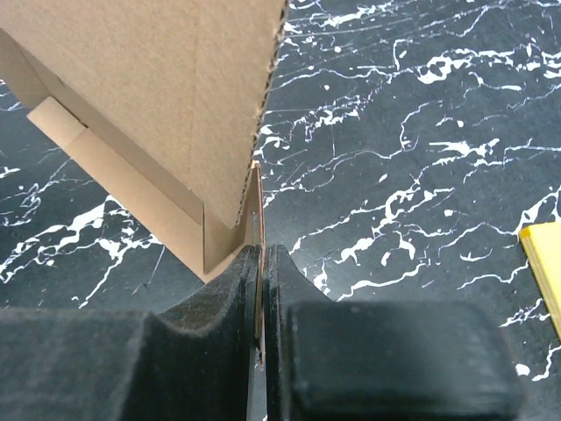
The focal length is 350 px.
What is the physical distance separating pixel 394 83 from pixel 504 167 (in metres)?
0.123

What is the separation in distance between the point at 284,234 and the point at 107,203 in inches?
5.66

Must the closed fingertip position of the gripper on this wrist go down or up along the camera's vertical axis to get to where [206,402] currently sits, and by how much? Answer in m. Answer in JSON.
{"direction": "down", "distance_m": 0.017}

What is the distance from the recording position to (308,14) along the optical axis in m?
0.353

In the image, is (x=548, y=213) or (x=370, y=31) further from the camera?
(x=370, y=31)

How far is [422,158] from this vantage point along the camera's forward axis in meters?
0.297

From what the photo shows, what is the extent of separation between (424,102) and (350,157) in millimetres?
96

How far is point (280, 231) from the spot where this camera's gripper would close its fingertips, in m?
0.121

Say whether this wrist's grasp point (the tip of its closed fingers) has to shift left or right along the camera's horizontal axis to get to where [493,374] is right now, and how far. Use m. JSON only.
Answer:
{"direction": "right", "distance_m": 0.027}

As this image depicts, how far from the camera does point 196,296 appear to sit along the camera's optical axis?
0.288ft

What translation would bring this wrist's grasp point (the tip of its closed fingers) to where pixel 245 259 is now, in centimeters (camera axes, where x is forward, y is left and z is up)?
(-2.5, 0.5, 0.0)

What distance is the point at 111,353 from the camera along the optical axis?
31 millimetres

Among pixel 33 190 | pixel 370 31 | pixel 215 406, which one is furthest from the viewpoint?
pixel 370 31

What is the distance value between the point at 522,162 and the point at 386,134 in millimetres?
122

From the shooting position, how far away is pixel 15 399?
0.028 metres

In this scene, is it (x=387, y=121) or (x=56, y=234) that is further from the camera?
(x=387, y=121)

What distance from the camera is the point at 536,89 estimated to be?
328 mm

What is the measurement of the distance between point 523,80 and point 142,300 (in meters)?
0.396

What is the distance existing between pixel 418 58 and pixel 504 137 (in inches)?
4.36

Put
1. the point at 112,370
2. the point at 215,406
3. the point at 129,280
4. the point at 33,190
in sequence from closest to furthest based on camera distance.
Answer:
1. the point at 112,370
2. the point at 215,406
3. the point at 129,280
4. the point at 33,190

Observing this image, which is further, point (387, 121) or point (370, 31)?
point (370, 31)

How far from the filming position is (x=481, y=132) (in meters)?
0.309

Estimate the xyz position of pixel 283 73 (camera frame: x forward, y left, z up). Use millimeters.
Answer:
(325, -2, 133)

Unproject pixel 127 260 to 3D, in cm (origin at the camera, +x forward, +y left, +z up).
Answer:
(25.9, 11.6, -3.5)

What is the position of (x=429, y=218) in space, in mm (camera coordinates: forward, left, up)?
(278, -120, -4)

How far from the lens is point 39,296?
0.248 m

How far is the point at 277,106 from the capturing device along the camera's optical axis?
0.312 m
